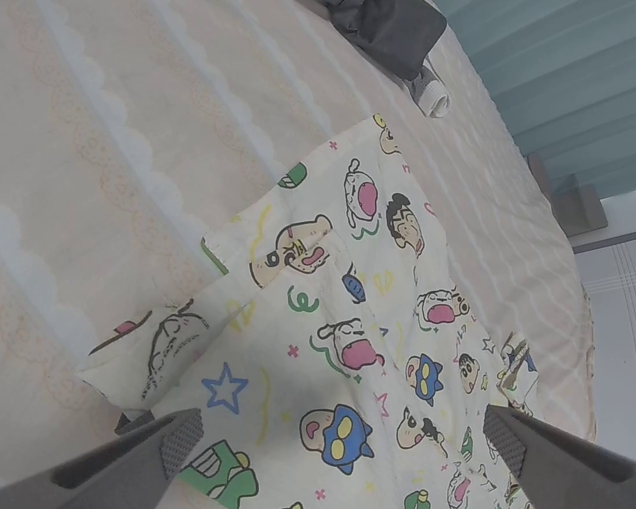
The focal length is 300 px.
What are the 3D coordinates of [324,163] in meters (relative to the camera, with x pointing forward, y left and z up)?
(0.228, -0.005, 0.071)

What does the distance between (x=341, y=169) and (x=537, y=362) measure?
47.9 centimetres

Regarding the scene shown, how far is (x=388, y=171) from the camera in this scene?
27.2cm

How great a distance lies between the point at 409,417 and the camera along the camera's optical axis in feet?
0.683

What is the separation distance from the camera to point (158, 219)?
0.490 ft

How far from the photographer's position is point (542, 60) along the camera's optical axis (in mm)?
907

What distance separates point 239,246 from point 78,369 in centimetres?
10.3

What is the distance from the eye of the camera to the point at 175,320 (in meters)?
0.134

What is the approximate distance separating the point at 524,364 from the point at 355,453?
331 mm

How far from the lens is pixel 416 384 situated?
0.248 meters

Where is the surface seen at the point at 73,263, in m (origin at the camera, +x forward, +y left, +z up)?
(0.118, 0.114, -0.003)

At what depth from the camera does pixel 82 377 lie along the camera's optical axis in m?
0.106

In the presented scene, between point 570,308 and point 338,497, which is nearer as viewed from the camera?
point 338,497

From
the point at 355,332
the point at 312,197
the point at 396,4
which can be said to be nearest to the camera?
the point at 355,332

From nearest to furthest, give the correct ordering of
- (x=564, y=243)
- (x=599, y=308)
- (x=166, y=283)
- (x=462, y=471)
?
(x=166, y=283) → (x=462, y=471) → (x=564, y=243) → (x=599, y=308)

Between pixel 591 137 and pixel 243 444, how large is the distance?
172.8cm

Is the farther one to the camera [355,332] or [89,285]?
[355,332]

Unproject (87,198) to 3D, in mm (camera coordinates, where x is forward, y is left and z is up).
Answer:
(128, 115, 29)

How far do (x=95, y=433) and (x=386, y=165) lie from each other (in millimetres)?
284

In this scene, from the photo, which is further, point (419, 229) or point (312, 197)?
point (419, 229)

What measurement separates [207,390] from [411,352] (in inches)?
7.18

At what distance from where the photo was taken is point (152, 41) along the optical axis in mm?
164

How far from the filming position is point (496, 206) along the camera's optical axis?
52.5cm
